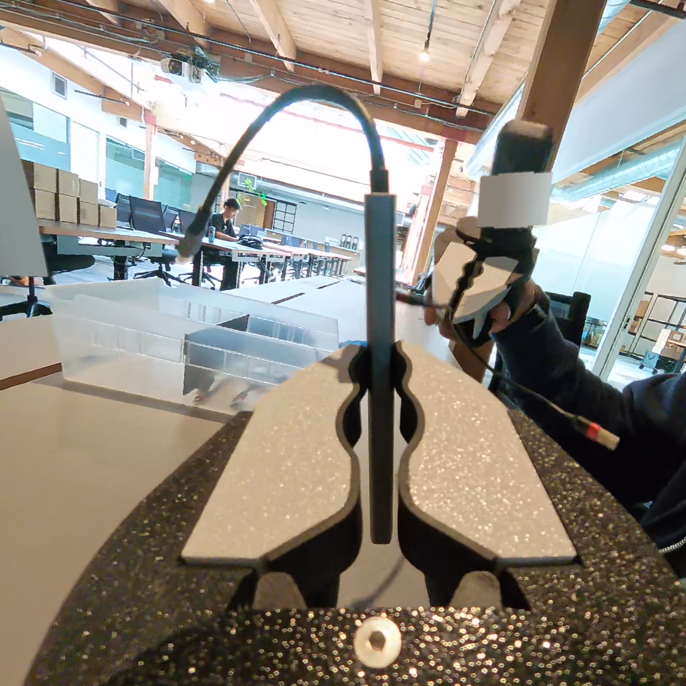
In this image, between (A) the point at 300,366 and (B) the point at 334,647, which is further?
(A) the point at 300,366

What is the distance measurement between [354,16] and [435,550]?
5.963 metres

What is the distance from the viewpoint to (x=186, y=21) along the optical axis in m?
5.508

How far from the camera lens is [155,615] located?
0.054 meters

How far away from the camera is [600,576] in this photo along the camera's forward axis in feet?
0.172

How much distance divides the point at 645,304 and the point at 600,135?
2110 millimetres

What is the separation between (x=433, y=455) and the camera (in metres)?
0.078

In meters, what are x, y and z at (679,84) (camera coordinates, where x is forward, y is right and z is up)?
(2.692, 2.397, 1.799)

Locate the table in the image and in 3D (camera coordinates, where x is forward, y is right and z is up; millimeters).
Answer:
(46, 494), at (284, -204, -109)

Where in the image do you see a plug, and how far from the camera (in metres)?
(602,436), 0.357 metres

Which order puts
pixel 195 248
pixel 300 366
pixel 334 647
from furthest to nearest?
pixel 300 366 → pixel 195 248 → pixel 334 647

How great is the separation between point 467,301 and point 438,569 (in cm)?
25.0

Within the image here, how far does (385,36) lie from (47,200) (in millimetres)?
4365

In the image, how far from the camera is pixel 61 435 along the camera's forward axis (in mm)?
359

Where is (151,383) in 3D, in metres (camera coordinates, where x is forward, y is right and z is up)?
(0.454, -0.209, -0.050)

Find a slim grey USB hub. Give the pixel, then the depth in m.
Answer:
[380,299], 0.113 m

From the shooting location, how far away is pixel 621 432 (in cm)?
41.4

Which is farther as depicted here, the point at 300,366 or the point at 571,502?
the point at 300,366

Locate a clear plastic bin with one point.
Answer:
(180, 339)

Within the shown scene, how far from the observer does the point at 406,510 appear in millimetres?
67

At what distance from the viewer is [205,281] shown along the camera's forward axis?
202.86 inches
